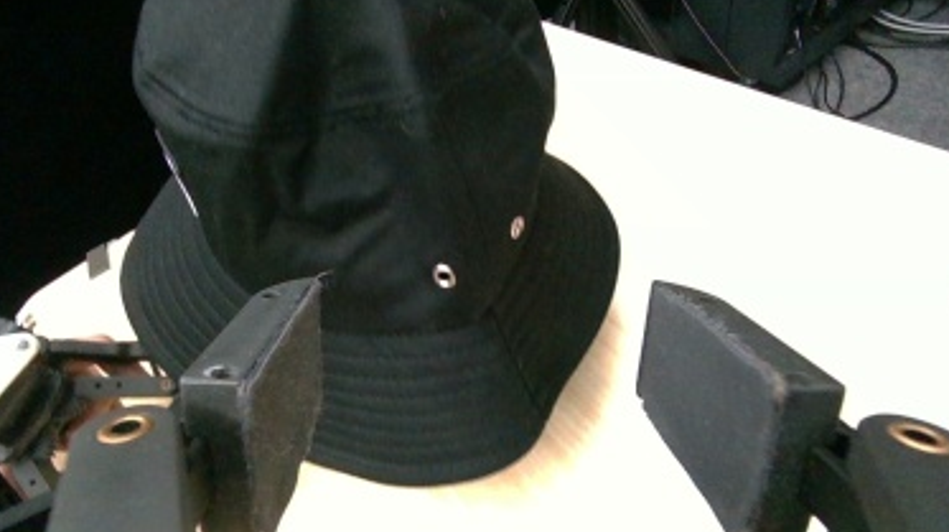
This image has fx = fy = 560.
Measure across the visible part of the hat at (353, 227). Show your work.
True size ~ 26.6 cm
Edges: (138, 227), (614, 227)
Apparent size = 614 - 138 = 476 px
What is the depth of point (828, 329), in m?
0.290
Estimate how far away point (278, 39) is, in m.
0.170
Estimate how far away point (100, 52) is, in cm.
101.0
